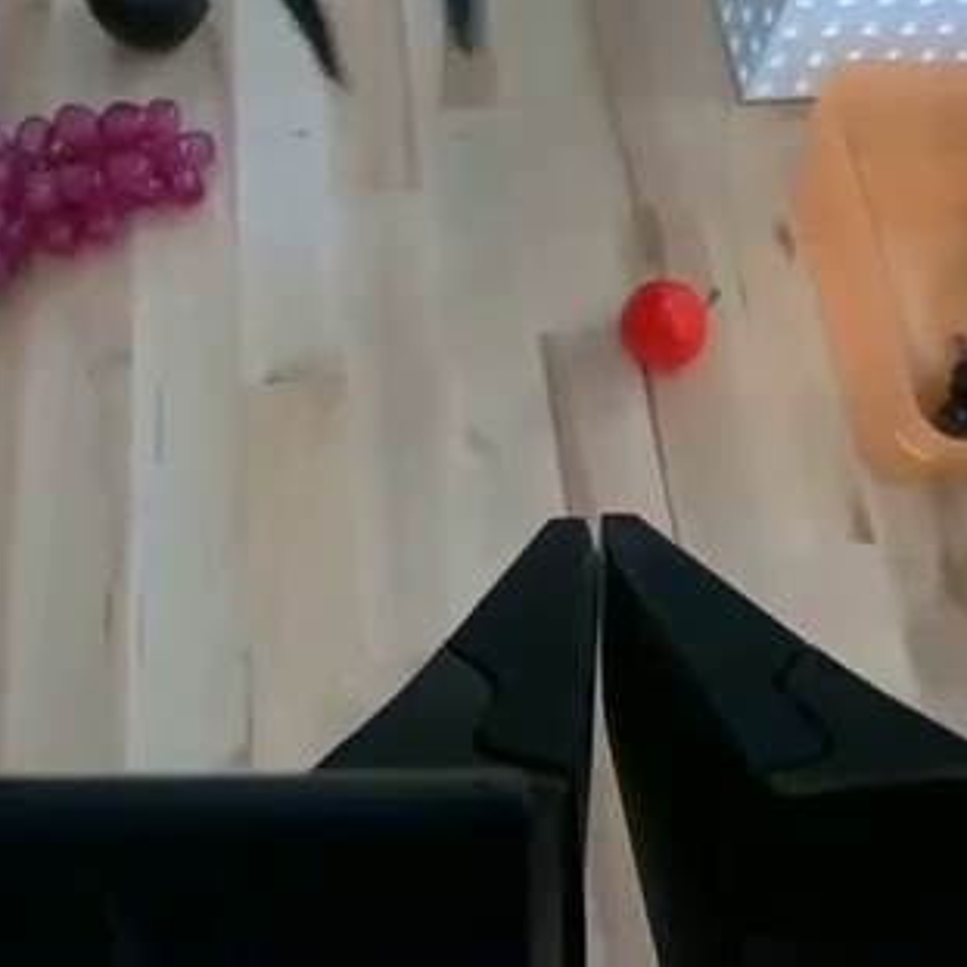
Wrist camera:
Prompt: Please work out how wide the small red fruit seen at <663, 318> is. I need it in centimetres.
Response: 4 centimetres

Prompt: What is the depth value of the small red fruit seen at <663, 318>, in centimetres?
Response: 43 centimetres

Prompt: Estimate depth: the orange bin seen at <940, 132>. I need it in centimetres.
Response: 50 centimetres

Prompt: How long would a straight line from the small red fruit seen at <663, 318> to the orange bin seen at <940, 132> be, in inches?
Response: 8 inches

